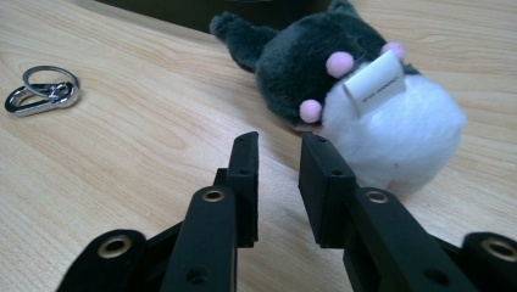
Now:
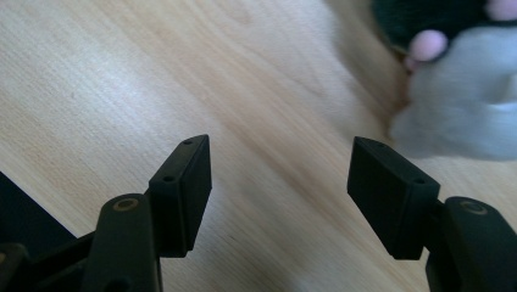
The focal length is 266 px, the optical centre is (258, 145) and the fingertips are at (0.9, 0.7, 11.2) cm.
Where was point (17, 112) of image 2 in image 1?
out of view
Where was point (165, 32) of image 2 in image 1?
[115, 170]
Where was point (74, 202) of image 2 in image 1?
out of view
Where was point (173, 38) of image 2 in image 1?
[122, 173]
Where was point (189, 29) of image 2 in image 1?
[136, 163]
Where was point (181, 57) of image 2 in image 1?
[128, 186]
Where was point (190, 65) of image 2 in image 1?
[137, 189]
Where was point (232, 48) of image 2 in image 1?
[173, 168]
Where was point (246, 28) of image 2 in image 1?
[184, 151]
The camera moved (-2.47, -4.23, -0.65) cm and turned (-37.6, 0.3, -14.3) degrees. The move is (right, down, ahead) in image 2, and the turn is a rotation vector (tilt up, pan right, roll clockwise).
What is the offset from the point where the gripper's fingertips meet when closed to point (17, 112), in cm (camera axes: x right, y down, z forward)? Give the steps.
In image 1: out of view, so can't triangulate
Estimated depth ≈ 12.7 cm
Right of the camera = (x − centre x) × depth / focal length = (17 − 258) × 12.7 / 266 = -11.5 cm
Down from the camera = (y − centre y) × depth / focal length = (112 − 145) × 12.7 / 266 = -1.6 cm
Offset = (right, down, depth) − fingertips = (-11.5, -1.6, 12.7) − (0.9, 0.7, 11.2) = (-12.4, -2.3, 1.5) cm
Between the fingers? no
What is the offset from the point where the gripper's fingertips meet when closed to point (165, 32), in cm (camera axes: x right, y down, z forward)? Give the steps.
In image 1: (115, 170)
Lens distortion: small
With the camera's turn undone = (115, 170) rotated by (37.6, -0.3, 14.3) degrees = (103, -71)
Disparity in y = -71 − 32 = -103 px
Pixels from centre = -71 − 145 = -216 px
Depth = (focal length × move down − pixels from centre × move ahead) / disparity = (266 × (-4.23) − (-216) × (-0.65)) / (-103) = (-1125.18 − 140.4) / (-103) = -1265.58 / (-103) = 12.3 cm
Right of the camera = (x − centre x) × depth / focal length = (165 − 258) × 12.3 / 266 = -4.3 cm
Down from the camera = (y − centre y) × depth / focal length = (32 − 145) × 12.3 / 266 = -5.2 cm
Offset = (right, down, depth) − fingertips = (-4.3, -5.2, 12.3) − (0.9, 0.7, 11.2) = (-5.2, -5.9, 1.1) cm
Between the fingers? no
